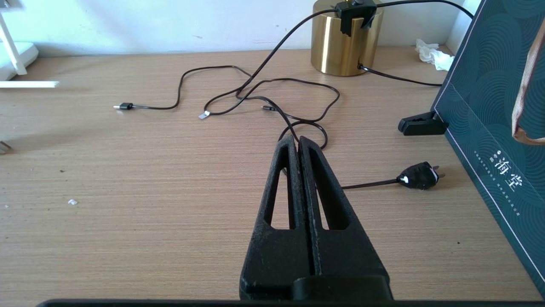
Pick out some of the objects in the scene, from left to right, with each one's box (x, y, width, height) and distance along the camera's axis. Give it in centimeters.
- gold metal cylinder: [311, 0, 72, 76]; 47.9 cm
- black power plug: [396, 162, 49, 28]; 33.5 cm
- black clip: [398, 112, 51, 24]; 39.0 cm
- white crumpled tissue: [415, 39, 38, 32]; 51.9 cm
- dark green box: [432, 0, 113, 298]; 33.4 cm
- brown paper handle: [512, 18, 33, 127]; 25.9 cm

